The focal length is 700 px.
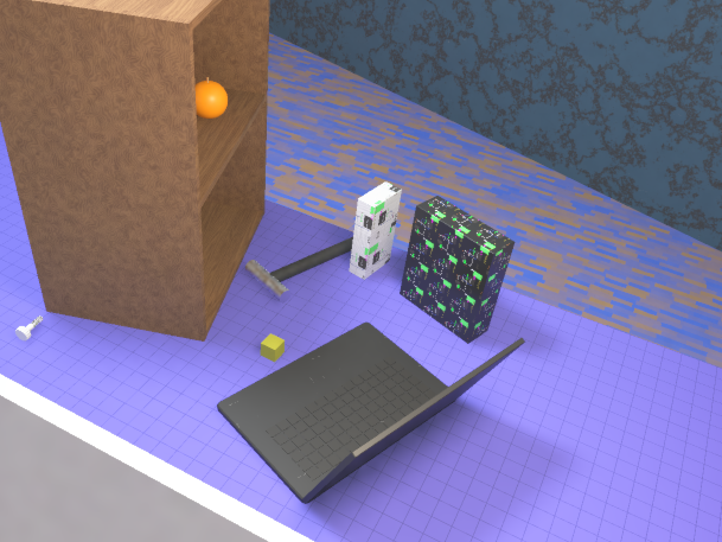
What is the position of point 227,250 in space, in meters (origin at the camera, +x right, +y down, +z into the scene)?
(-0.262, -0.039, 1.373)

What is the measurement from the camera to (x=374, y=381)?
45.05 inches

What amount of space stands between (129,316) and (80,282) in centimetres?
9.7

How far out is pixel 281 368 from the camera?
3.757 feet

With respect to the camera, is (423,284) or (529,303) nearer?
(423,284)

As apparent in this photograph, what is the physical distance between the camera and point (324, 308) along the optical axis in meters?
1.289

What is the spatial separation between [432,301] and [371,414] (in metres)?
0.279

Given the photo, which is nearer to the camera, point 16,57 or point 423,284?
point 16,57

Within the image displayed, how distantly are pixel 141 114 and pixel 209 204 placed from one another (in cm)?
55.5

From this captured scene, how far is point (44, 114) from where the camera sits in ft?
3.162

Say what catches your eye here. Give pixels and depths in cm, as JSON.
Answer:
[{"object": "box", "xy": [374, 229], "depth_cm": 130.2}, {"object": "cube", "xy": [272, 348], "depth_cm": 115.5}, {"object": "laptop", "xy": [340, 407], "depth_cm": 109.3}]

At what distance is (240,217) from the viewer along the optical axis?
57.71 inches

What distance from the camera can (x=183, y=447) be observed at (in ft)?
3.332

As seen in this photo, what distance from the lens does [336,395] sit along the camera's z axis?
111.2cm

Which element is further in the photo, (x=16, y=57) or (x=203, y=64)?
(x=203, y=64)

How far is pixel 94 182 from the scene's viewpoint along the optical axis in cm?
102.1

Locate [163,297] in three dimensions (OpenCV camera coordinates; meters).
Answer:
(-0.324, 0.043, 1.140)

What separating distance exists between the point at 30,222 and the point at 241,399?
0.432 m
